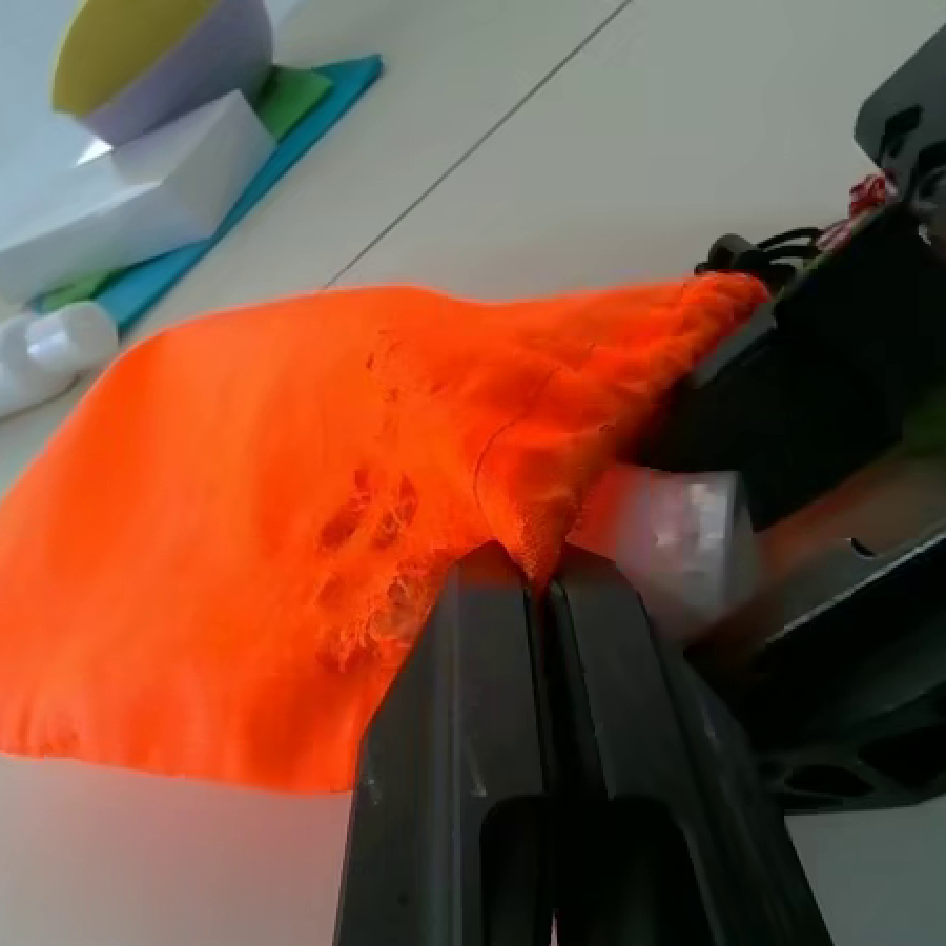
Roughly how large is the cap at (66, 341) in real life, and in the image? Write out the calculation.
True size ≈ 4.0 cm
Edge pixels: (28, 354), (114, 326)
Size in the image = √((114 − 28)² + (354 − 326)²) = 90 px
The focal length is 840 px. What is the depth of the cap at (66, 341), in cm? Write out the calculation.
Distance from the camera = focal length × true size / size in the image = 840 × 4.0 / 90 = 37.3 cm
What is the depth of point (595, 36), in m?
0.312
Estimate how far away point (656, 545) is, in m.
0.100
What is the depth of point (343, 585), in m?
0.127
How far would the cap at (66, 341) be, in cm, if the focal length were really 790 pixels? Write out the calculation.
Distance from the camera = focal length × true size / size in the image = 790 × 4.0 / 90 = 35.1 cm
